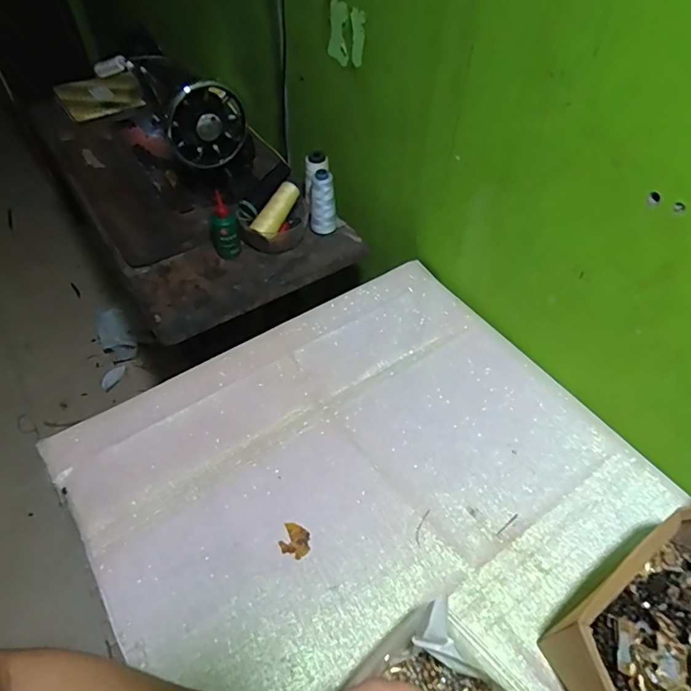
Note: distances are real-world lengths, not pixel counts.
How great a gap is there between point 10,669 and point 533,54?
65.6 cm

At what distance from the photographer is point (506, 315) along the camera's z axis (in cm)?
72.2

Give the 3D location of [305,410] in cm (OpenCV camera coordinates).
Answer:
(-5.4, 8.7, 66.0)

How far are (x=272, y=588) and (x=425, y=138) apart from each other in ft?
1.98

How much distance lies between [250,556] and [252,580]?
0.03m

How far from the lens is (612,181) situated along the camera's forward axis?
0.50 meters

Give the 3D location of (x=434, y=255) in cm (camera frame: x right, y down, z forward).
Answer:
(14.3, -14.5, 79.6)

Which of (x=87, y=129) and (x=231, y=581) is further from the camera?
(x=87, y=129)

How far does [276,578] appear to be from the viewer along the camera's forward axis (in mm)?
532

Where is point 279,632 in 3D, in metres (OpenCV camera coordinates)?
(-0.067, 0.289, 0.499)

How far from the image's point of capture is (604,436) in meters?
0.63

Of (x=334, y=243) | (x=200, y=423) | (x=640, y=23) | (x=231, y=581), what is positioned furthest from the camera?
(x=334, y=243)

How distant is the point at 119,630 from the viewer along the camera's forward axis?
0.49 m

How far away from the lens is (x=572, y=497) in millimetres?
581

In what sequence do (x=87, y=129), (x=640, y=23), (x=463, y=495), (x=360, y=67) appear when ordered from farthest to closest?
(x=87, y=129)
(x=360, y=67)
(x=463, y=495)
(x=640, y=23)

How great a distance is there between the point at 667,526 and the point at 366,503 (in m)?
0.30

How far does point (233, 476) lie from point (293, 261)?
39.5 cm

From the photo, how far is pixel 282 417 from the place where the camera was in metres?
0.66

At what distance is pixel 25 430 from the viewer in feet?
4.81

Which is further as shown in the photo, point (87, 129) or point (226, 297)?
point (87, 129)

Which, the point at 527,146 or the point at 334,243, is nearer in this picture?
the point at 527,146

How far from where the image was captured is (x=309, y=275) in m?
0.84

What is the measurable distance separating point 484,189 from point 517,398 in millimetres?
282
